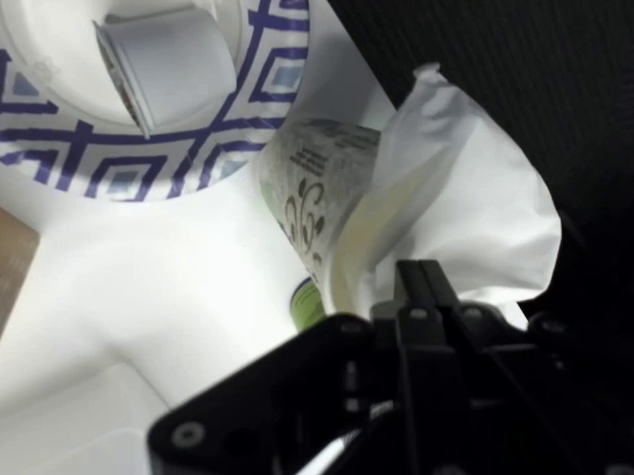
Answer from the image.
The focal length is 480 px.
[request] Please tell me the depth of the napkin at pixel 489,211 as seen from the camera. Answer in a sentence.
[reply] Along the camera's viewing axis, the napkin at pixel 489,211 is 16.4 cm out.
[request] Depth reading at the surface at 549,142? Answer in a sentence.
[reply] Along the camera's viewing axis, the surface at 549,142 is 130.3 cm out.
[request] How far is the surface at 74,95 from me, looking through this camera? Answer in a sentence.
[reply] The range from the camera to the surface at 74,95 is 22.3 cm.
[request] Estimate the camera's range to the surface at 555,53. Answer in a sentence.
[reply] The estimated depth of the surface at 555,53 from the camera is 119.0 cm.
[request] Which one is closer up, the surface at 11,171 or the surface at 533,243? Answer in a sentence.
[reply] Looking at the surface at 11,171 and the surface at 533,243, what sits nearer the lens is the surface at 533,243.
[request] Give an estimate of the distance between the surface at 11,171 and the napkin at pixel 489,211. Answer in a sentence.
[reply] Between the surface at 11,171 and the napkin at pixel 489,211, the distance is 21.6 cm.
[request] Next: depth of the surface at 160,410 minus depth of the surface at 298,365. Answer in a sentence.
[reply] From the viewpoint, the surface at 160,410 is farther than the surface at 298,365 by approximately 20.0 cm.
[request] The surface at 160,410 is how far from the surface at 555,53? Answer in a sentence.
[reply] Taking depth into account, the surface at 555,53 and the surface at 160,410 are 125.6 cm apart.
